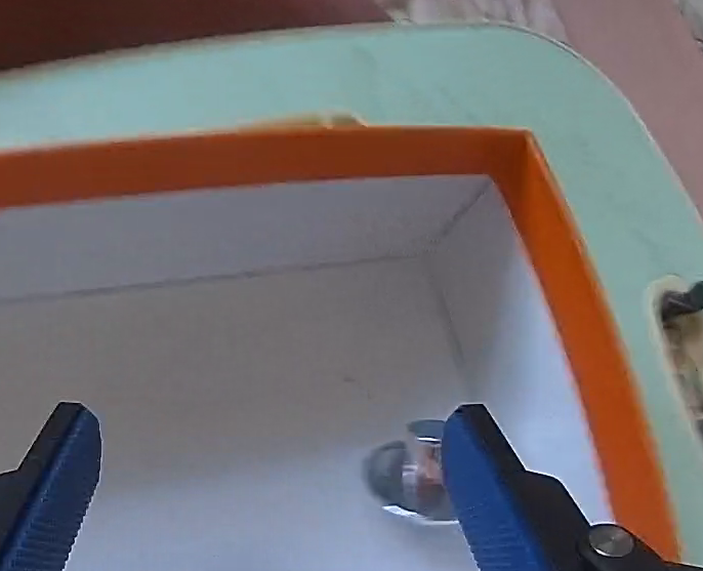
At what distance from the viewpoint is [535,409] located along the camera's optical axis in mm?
171

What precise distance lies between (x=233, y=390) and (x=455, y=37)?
0.190m

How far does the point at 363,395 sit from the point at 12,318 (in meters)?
0.106

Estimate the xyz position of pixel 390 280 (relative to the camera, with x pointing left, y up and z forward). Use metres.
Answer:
(-0.013, 0.002, 0.203)

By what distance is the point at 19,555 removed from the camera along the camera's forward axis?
71 mm

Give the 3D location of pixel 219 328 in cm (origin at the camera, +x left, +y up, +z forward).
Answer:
(3.8, -1.3, 18.2)

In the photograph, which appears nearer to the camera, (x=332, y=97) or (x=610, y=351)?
(x=610, y=351)

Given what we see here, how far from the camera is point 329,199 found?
16.3 centimetres

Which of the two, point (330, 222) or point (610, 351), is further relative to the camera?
point (330, 222)

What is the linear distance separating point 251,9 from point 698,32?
74.6 cm

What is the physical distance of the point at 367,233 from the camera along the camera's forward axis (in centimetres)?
18.5

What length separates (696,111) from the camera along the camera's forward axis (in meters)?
0.630

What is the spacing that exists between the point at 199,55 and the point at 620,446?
0.193 m

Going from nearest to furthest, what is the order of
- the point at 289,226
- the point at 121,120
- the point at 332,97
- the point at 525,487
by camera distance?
1. the point at 525,487
2. the point at 289,226
3. the point at 121,120
4. the point at 332,97

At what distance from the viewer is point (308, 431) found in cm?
17.9

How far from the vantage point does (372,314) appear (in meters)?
0.197

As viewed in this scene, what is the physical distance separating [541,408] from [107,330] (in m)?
0.125

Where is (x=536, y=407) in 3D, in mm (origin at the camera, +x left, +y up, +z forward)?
(-52, -34, 170)

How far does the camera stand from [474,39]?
275mm

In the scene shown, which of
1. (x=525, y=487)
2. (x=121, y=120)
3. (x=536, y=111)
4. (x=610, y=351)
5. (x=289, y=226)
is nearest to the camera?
(x=525, y=487)

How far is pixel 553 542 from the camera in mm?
81

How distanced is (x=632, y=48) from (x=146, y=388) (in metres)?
0.657

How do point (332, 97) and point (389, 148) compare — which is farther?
point (332, 97)
